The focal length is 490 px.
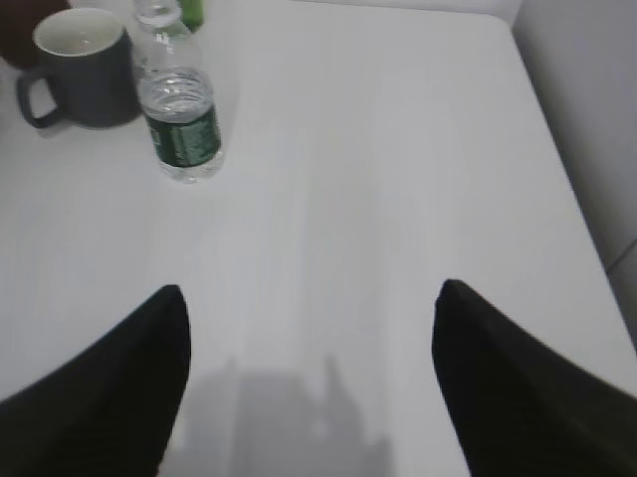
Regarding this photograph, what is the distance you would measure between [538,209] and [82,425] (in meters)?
0.463

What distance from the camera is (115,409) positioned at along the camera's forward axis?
0.255 ft

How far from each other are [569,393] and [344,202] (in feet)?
1.295

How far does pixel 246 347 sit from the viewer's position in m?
0.371

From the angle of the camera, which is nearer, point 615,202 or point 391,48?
point 615,202

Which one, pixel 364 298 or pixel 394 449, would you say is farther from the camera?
pixel 364 298

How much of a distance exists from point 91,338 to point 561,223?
413 mm

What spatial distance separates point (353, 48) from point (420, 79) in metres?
0.104

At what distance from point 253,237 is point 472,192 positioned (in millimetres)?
215

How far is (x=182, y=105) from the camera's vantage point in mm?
410

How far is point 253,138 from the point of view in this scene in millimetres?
523

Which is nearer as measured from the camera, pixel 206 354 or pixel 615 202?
pixel 206 354

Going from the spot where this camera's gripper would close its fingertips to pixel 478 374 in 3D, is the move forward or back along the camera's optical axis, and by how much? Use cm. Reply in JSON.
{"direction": "back", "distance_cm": 2.5}

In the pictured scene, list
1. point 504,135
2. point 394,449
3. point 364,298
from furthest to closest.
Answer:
point 504,135 > point 364,298 > point 394,449

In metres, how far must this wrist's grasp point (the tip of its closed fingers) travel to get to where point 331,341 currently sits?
0.263

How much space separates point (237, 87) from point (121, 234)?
233 millimetres

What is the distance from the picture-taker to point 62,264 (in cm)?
41.8

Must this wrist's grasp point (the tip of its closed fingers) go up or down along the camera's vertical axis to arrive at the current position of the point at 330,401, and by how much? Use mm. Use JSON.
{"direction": "down", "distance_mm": 103}

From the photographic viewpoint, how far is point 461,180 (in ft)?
1.593

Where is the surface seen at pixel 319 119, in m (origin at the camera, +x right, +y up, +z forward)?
(-0.001, 0.113, 0.544)

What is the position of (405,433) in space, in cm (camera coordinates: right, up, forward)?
(5.7, -14.4, 33.2)

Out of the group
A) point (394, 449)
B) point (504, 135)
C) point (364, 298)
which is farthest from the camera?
point (504, 135)

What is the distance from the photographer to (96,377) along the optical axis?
0.257ft

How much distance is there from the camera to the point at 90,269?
0.414 metres

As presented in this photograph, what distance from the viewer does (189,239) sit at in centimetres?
43.5

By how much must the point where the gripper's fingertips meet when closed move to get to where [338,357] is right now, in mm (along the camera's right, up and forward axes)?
(15, -77, 246)

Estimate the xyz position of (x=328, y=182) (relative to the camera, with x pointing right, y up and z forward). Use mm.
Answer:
(8, 38, 482)
